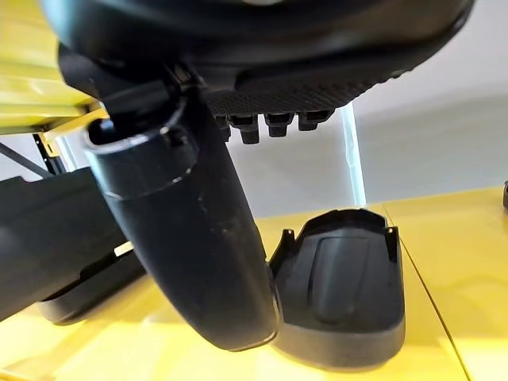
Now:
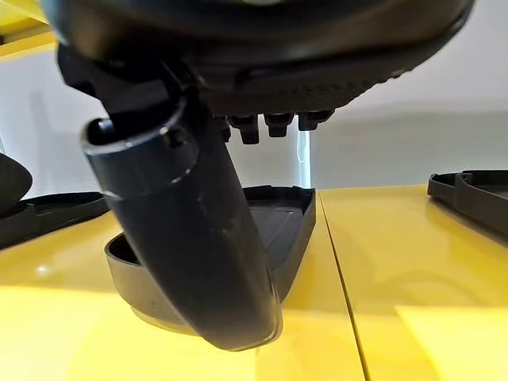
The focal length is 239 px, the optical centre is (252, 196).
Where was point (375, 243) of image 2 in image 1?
[462, 271]
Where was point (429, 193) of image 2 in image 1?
[504, 205]
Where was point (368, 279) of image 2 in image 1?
[466, 314]
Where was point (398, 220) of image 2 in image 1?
[477, 240]
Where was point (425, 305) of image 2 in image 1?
out of view
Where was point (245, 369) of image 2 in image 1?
out of view
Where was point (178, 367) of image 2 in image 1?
out of view
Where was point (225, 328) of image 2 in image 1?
on the gripper
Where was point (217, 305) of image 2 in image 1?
on the gripper
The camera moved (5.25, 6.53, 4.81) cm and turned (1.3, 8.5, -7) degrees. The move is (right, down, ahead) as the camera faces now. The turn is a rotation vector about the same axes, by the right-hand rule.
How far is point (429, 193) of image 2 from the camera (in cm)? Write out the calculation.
Same point in image 1: (504, 205)
Lens distortion: small
Without the rotation = (504, 205) rotated by (-1.3, -8.5, 7) degrees = (437, 234)
Disparity in y = 234 − 193 = 41 px
Pixels from centre = 234 − 196 = 38 px
Depth = (focal length × move down − pixels from centre × move ahead) / disparity = (239 × 6.53 − 38 × 4.81) / 41 = (1560.67 − 182.78) / 41 = 1377.89 / 41 = 33.6 cm
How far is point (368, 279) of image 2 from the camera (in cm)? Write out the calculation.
Same point in image 1: (466, 314)
Lens distortion: small
Without the rotation = (466, 314) rotated by (-1.3, -8.5, 7) degrees = (397, 329)
Disparity in y = 329 − 279 = 50 px
Pixels from centre = 329 − 196 = 133 px
Depth = (focal length × move down − pixels from centre × move ahead) / disparity = (239 × 6.53 − 133 × 4.81) / 50 = (1560.67 − 639.73) / 50 = 920.94 / 50 = 18.4 cm
